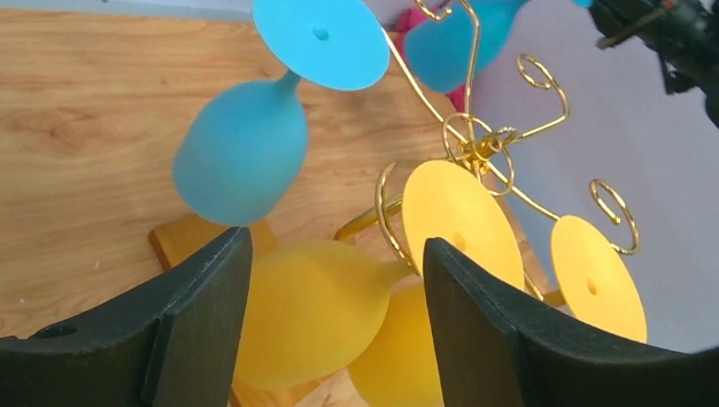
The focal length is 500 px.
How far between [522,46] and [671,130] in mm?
281

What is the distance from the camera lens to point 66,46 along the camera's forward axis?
0.509 meters

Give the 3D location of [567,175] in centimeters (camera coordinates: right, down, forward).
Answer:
(36.6, -5.1, 88.6)

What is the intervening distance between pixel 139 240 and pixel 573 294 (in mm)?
392

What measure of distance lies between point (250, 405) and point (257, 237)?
0.166 metres

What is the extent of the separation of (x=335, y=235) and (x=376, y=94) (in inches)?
12.52

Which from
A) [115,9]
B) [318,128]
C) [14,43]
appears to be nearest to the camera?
[14,43]

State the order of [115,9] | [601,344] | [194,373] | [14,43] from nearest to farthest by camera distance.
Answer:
[601,344] < [194,373] < [14,43] < [115,9]

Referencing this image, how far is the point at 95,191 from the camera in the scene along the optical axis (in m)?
0.467

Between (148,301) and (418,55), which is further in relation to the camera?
(418,55)

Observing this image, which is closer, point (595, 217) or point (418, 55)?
point (418, 55)

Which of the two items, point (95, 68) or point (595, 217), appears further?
point (595, 217)

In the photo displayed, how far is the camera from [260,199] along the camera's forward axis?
335 millimetres

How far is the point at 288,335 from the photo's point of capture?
0.863 ft

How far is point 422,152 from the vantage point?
2.670 ft

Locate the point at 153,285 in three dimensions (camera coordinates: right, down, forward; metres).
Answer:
(-0.041, 0.016, 0.097)

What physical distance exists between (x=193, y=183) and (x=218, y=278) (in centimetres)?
23.3

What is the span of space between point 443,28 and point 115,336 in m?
0.488

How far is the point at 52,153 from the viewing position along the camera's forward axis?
0.455 meters

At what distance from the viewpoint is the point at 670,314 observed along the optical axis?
2.689ft

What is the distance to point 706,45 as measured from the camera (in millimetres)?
490

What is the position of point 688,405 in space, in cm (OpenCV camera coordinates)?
(2.8, 1.7, 4.3)

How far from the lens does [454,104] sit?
0.939 meters
